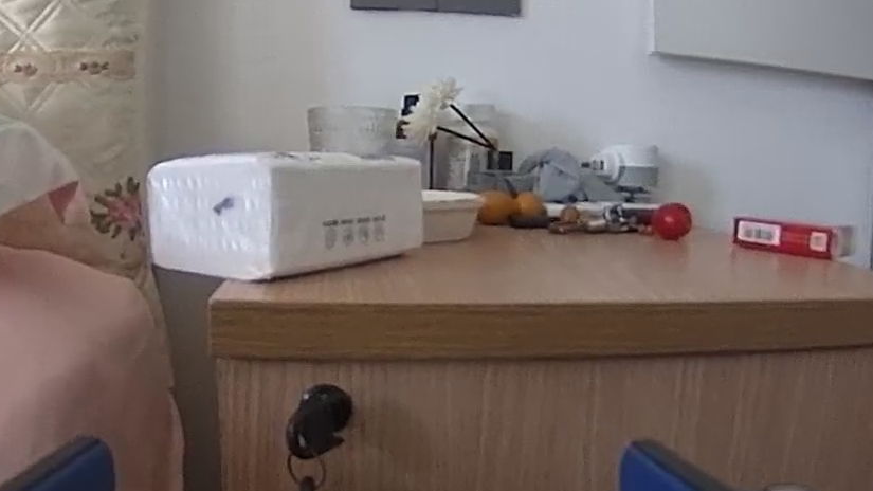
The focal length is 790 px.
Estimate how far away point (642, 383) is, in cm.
34.4
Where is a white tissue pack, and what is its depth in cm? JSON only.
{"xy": [260, 215], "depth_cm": 35.5}
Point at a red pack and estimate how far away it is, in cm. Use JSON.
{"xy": [765, 234], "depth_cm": 51.4}
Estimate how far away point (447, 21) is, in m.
0.750
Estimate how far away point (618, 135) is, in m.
0.779
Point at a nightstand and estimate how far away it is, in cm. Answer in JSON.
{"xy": [501, 363], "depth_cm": 33.8}
